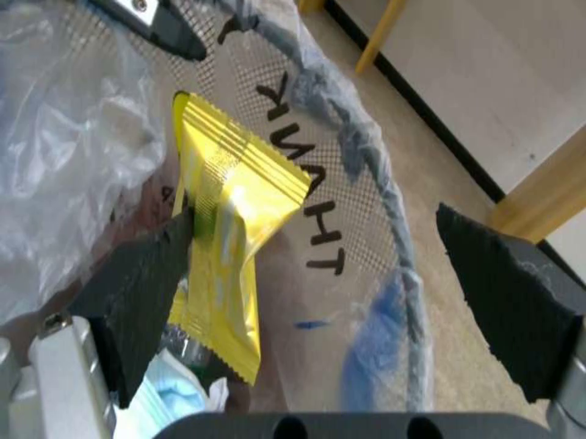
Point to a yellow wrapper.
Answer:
(232, 244)

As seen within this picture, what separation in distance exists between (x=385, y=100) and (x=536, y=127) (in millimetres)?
602

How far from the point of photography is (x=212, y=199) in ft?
0.377

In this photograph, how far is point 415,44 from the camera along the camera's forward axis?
4.373 ft

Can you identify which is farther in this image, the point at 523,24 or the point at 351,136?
the point at 523,24

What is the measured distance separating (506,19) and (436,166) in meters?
0.492

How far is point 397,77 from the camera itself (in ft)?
4.560

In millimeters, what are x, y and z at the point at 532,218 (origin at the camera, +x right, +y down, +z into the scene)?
(746, -4, 926)

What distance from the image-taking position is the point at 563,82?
1.122 m

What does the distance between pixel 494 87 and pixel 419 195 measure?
57.4 cm

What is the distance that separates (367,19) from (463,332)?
109.6 centimetres

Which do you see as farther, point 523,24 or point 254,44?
point 523,24

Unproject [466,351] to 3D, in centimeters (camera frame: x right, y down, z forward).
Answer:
(43.7, 25.0, 75.2)

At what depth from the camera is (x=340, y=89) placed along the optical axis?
0.180 meters

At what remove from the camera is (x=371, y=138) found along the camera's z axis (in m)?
0.180

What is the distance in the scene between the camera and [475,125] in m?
1.300

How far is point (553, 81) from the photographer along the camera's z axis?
113.6 centimetres

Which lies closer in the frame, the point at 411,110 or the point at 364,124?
the point at 364,124
